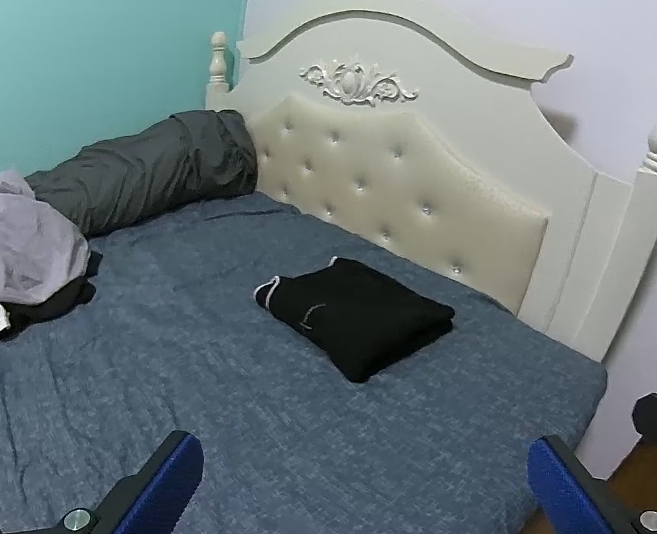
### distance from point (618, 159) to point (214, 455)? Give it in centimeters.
About 86.1cm.

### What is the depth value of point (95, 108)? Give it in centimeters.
About 118.3cm.

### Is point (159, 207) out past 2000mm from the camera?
No.

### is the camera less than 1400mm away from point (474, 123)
Yes.

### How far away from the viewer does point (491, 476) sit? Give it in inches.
About 16.7in.

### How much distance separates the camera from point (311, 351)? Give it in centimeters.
About 66.0cm.

